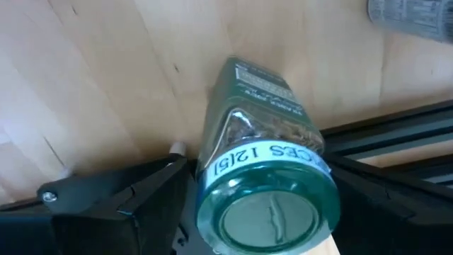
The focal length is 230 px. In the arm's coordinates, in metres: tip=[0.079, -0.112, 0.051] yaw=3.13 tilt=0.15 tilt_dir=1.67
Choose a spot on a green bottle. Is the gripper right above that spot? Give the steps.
Green bottle: at (262, 184)
Going straight down, the gripper lands at: (249, 169)
Error right in the picture ~ 0.000 m
Error up in the picture ~ 0.023 m (as if seen from straight overhead; perspective puts the point's pixel below the landing spot)
Picture right, in the arm's axes = (cos(yaw), sin(yaw)) = (cos(3.13), sin(3.13)) = (-1.000, 0.012)
Picture up, in the arm's axes = (-sin(yaw), cos(yaw)) = (-0.012, -1.000)
Move = error right * picture right + error up * picture up = 0.000 * (-1.000, 0.012) + 0.023 * (-0.012, -1.000) = (0.000, -0.023) m
Goal = tip + move = (0.079, -0.112) + (0.000, -0.023) = (0.079, -0.135) m
Distance to move = sqrt(0.000**2 + (-0.023)**2) = 0.023 m
Lined up (within 0.02 m)? 0.023 >= 0.02, so no
